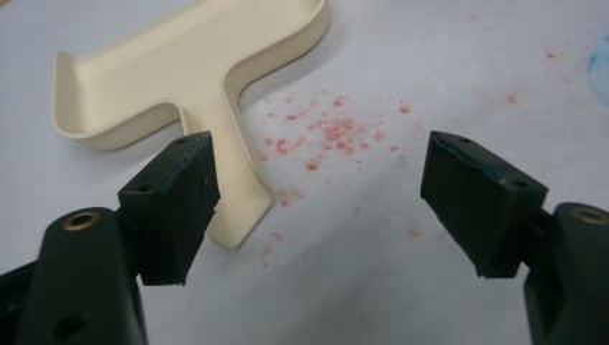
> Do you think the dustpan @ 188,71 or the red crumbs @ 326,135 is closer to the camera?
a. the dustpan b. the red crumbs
b.
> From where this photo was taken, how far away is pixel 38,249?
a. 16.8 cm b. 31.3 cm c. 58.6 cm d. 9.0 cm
a.
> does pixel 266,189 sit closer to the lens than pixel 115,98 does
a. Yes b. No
a.
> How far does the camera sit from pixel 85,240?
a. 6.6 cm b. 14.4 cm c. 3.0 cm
a.
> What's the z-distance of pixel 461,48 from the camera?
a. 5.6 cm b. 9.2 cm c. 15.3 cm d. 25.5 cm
c.
